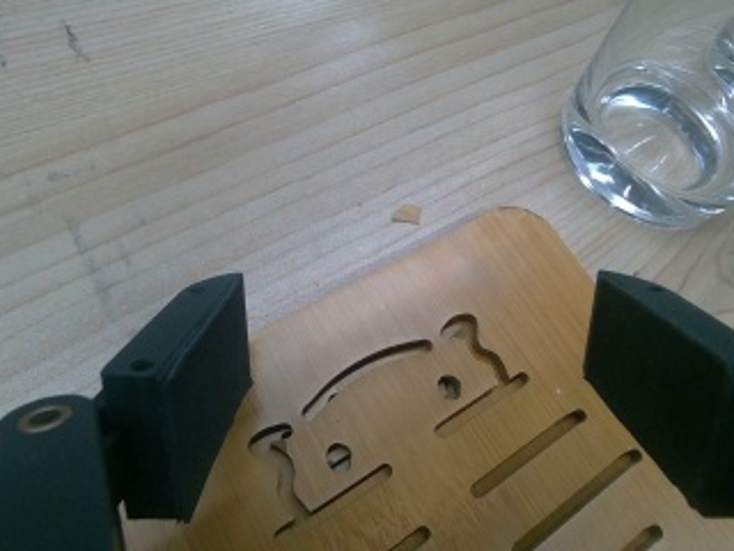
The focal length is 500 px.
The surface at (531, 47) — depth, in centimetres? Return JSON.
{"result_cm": 19.0}
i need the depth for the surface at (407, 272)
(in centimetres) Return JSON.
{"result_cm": 13.4}
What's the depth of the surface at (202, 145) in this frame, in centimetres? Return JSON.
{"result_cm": 14.9}
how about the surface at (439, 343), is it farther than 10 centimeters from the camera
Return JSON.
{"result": true}
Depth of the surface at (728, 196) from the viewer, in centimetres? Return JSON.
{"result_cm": 15.9}
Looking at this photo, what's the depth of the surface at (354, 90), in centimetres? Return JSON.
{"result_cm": 16.7}
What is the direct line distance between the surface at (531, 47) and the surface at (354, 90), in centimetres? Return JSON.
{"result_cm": 7.6}
